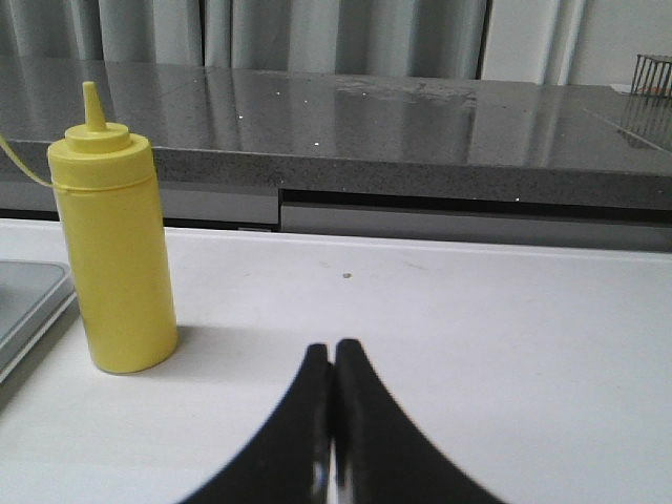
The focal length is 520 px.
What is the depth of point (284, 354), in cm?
39.9
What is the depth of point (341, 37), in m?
1.095
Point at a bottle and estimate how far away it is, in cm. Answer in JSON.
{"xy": [103, 172], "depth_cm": 30.2}
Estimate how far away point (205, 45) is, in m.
1.113
